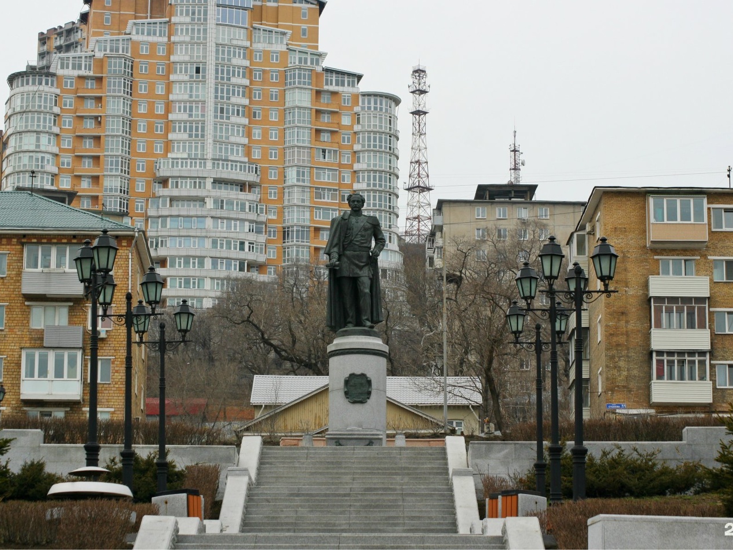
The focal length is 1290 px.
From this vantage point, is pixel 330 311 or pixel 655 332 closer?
pixel 330 311

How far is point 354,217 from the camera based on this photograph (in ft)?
109

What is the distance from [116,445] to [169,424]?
3.53 m

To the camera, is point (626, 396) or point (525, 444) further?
point (626, 396)

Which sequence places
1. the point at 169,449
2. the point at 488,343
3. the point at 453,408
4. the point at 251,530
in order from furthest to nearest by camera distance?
the point at 453,408
the point at 488,343
the point at 169,449
the point at 251,530

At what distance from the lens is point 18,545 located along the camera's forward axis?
20370mm

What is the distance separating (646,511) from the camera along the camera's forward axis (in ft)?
69.4

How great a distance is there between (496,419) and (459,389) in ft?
49.0

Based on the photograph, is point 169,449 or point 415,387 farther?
point 415,387

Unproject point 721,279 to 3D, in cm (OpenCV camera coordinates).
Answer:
(1636, 21, 5928)

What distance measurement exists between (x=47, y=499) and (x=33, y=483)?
1609 mm

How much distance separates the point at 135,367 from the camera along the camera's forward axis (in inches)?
2293

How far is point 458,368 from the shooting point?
69582 mm

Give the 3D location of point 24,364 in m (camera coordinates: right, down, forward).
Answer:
(-14.92, 3.90, 56.04)

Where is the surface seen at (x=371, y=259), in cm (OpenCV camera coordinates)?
(12, -40, 3316)

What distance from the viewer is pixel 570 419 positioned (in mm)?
57754

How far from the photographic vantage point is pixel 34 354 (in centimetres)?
5616

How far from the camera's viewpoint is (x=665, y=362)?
58.1 meters

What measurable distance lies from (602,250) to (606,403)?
3444cm

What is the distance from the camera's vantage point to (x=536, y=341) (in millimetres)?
29343

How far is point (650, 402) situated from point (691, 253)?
727 centimetres

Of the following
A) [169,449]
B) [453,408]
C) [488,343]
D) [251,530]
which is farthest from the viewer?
[453,408]

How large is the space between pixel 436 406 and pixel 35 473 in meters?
38.2
